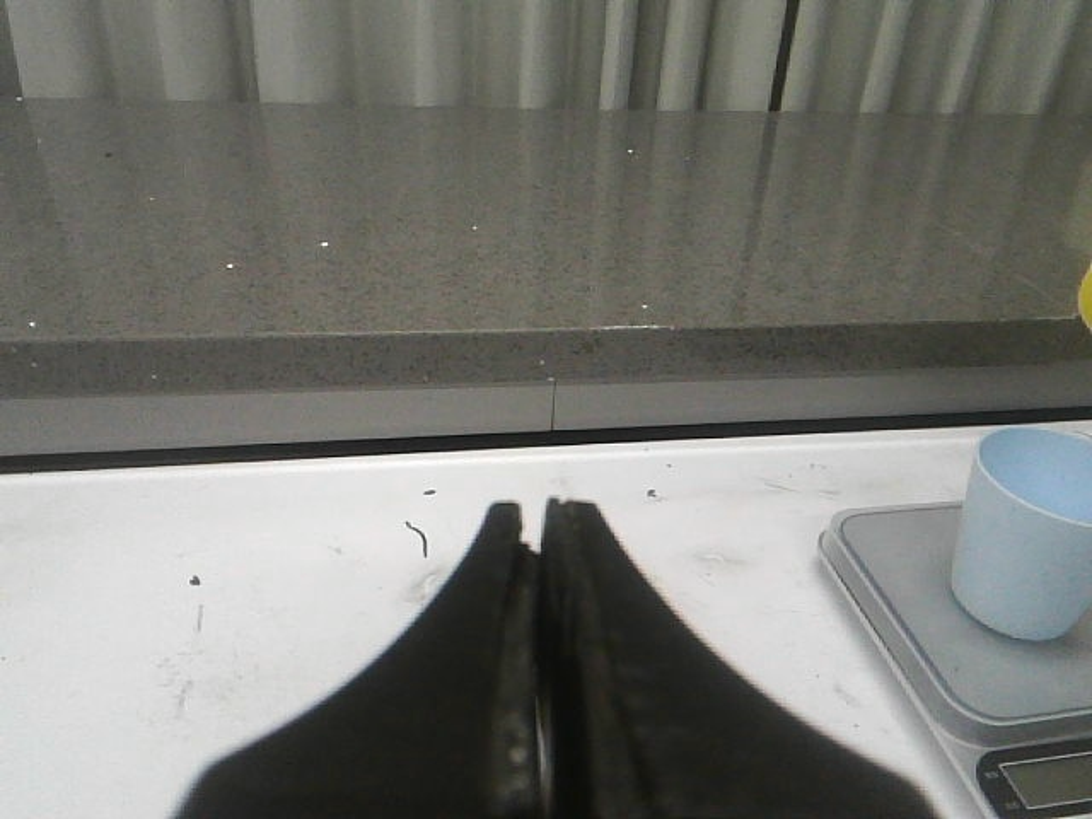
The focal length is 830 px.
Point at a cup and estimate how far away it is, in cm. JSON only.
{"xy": [1021, 567], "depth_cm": 38.0}
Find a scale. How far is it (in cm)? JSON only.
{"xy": [1002, 700], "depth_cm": 37.6}
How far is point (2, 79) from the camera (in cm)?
104.8
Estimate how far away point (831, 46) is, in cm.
114.5
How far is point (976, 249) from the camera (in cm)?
71.2
